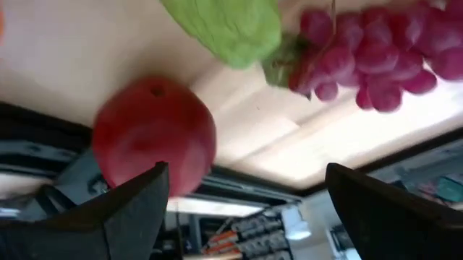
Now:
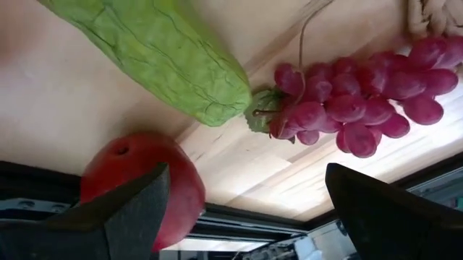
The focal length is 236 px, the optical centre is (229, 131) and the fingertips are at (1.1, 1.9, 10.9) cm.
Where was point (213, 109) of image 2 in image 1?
[241, 46]
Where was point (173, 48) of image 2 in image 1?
out of view
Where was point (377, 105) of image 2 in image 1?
[407, 57]
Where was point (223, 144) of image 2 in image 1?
[238, 97]
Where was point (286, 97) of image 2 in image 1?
[309, 47]
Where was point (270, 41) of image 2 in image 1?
out of view
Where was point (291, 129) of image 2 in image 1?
[312, 81]
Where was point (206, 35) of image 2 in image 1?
out of view
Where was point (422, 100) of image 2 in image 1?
[454, 54]
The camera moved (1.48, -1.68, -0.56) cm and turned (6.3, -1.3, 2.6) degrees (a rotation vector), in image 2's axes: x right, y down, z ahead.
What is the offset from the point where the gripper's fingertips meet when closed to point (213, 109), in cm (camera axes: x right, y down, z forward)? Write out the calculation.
Same point in image 1: (241, 46)
Lens distortion: small
Corrected for the turn = (241, 46) rotated by (-6.3, 1.3, -2.6) degrees = (243, 74)
Shift in y = 74 - 109 = -35 px
Pixels from centre = 74 - 131 = -57 px
Depth = (focal length * move down - pixels from centre * move ahead) / shift = (236 * (-1.68) - (-57) * (-0.56)) / (-35) = (-396.48 - 31.92) / (-35) = -428.4 / (-35) = 12.2 cm
Right of the camera = (x - centre x) * depth / focal length = (213 - 229) * 12.2 / 236 = -0.8 cm
Down from the camera = (y - centre y) * depth / focal length = (109 - 131) * 12.2 / 236 = -1.1 cm
From the fingertips = (right, down, depth) - fingertips = (-0.8, -1.1, 12.2) - (1.1, 1.9, 10.9) = (-1.9, -3.0, 1.3) cm
Between the fingers? no
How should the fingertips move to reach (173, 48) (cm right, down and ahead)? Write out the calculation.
Same point in image 1: out of view, so can't triangulate
Estimated depth: about 9.2 cm
Right of the camera = (x - centre x) * depth / focal length = (173 - 229) * 9.2 / 236 = -2.2 cm
Down from the camera = (y - centre y) * depth / focal length = (48 - 131) * 9.2 / 236 = -3.2 cm
From the fingertips = (right, down, depth) - fingertips = (-2.2, -3.2, 9.2) - (1.1, 1.9, 10.9) = (-3.3, -5.1, -1.7) cm
Between the fingers? no
